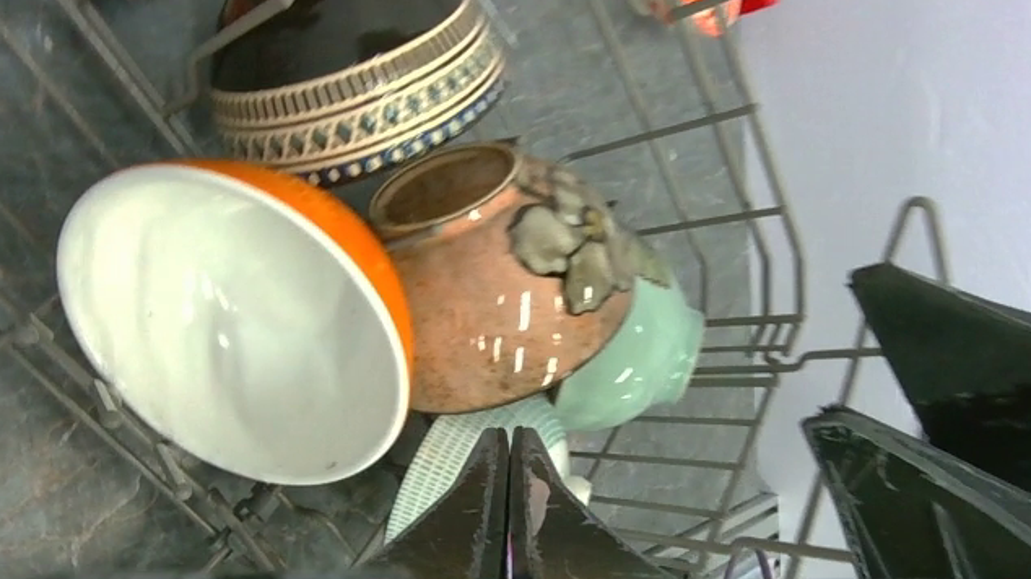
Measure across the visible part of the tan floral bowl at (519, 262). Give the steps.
Physical span ≈ 10.3 cm
Opposite edges: (495, 143), (548, 386)
Apparent span = √((548 - 495)² + (386 - 143)²) = 249 px
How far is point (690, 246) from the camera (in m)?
0.626
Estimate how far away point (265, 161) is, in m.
0.234
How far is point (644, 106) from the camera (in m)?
0.560
